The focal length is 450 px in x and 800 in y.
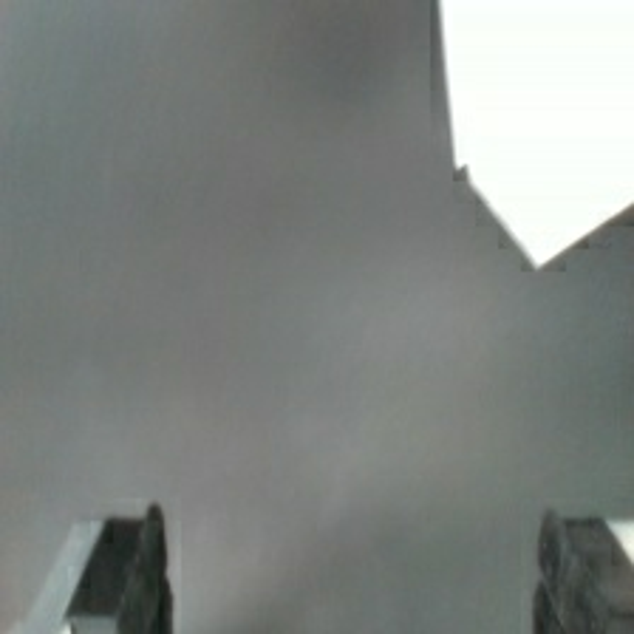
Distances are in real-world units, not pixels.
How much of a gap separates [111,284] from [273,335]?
4.7 centimetres

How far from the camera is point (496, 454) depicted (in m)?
0.163

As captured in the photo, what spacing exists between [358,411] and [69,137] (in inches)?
3.78

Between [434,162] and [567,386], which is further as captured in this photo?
[567,386]

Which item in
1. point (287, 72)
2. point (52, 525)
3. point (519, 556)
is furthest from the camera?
point (519, 556)

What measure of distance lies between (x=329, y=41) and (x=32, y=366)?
100 millimetres

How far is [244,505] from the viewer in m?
0.153

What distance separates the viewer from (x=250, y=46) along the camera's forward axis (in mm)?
118

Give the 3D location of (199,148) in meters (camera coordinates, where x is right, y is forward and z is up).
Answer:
(-0.033, 0.122, 0.025)

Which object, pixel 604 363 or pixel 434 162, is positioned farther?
pixel 604 363

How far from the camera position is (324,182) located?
130 millimetres

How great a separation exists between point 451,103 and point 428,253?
26mm

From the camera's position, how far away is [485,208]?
13.9 cm

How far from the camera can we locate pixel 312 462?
15.3 cm

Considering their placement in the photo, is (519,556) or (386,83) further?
(519,556)

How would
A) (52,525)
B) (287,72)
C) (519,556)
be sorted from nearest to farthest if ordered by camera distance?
(287,72) → (52,525) → (519,556)

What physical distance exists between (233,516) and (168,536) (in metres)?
0.022

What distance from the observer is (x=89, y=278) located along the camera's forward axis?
0.127 meters

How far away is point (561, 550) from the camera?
0.264 feet

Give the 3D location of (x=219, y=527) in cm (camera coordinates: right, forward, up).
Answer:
(-3.5, 15.4, -4.2)

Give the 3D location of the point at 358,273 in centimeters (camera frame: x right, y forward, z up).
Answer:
(1.1, 13.8, 0.7)

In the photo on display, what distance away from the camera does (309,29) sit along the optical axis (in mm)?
119
